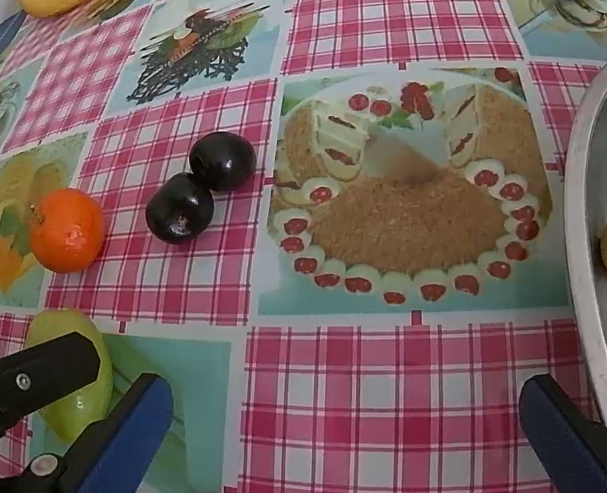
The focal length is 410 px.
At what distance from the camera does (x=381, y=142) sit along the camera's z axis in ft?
0.535

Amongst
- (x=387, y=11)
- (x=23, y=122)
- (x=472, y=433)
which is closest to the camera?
(x=472, y=433)

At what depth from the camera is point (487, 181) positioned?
0.144 m

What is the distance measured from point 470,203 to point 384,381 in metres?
0.072

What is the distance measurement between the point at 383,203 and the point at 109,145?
16.1 centimetres

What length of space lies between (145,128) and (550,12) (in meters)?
0.234

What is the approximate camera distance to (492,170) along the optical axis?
0.476ft

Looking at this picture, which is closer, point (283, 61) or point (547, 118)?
point (547, 118)

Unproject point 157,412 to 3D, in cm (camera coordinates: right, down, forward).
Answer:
(-4.0, 4.4, 9.9)

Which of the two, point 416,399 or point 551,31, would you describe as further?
point 551,31

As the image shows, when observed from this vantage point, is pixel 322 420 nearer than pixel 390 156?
Yes

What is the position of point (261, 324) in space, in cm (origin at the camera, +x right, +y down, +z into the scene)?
(-1.6, 2.8, 14.7)

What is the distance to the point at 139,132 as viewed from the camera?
0.208 metres

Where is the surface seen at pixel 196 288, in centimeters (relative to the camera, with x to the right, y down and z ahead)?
(-4.3, 1.7, 16.0)

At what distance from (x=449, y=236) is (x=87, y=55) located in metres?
0.305

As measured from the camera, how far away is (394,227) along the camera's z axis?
14.7 centimetres

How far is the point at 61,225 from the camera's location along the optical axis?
0.157m

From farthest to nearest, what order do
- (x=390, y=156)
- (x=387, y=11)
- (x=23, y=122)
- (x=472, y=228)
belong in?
(x=23, y=122) → (x=387, y=11) → (x=390, y=156) → (x=472, y=228)

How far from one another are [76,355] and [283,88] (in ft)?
0.485

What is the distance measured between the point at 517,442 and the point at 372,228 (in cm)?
9.1

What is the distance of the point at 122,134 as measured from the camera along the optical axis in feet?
0.699

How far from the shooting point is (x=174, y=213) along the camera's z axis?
6.02 inches

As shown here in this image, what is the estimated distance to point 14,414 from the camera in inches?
3.44
